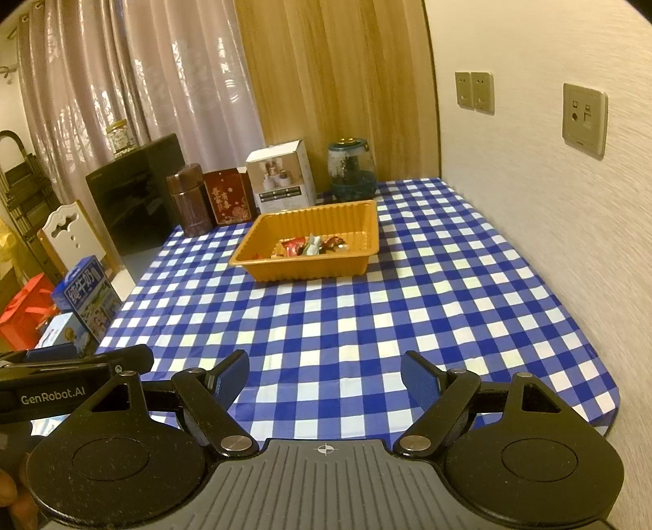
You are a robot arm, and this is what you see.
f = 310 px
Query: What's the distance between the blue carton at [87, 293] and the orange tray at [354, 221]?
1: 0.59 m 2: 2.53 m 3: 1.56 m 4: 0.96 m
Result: 4
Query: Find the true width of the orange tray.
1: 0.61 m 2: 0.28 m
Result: 2
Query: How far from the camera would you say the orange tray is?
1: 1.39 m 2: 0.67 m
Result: 2
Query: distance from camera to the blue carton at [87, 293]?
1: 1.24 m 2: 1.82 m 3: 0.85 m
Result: 3
